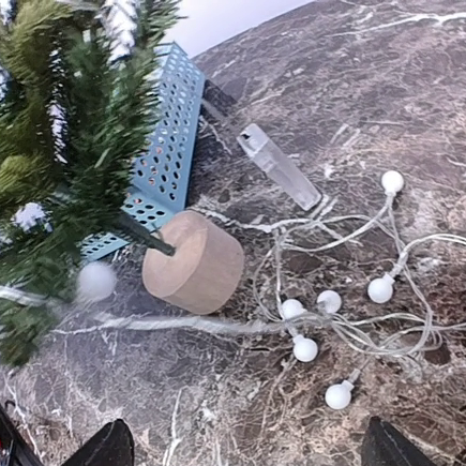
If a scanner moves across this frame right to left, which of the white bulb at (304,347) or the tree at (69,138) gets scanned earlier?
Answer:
the white bulb
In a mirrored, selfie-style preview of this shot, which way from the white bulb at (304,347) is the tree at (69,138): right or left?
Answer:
right
